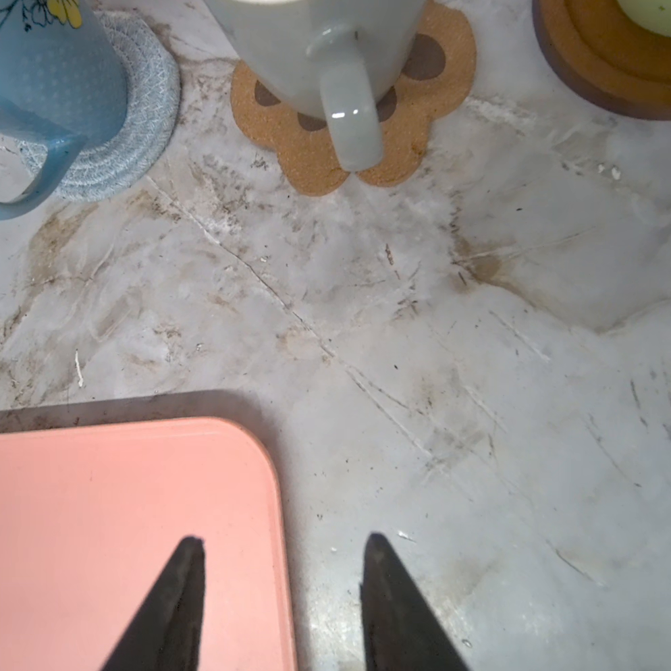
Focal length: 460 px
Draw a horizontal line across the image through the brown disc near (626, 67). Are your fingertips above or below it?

Below

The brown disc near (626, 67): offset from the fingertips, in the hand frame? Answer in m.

Right: 0.14 m / up: 0.08 m / forward: 0.14 m

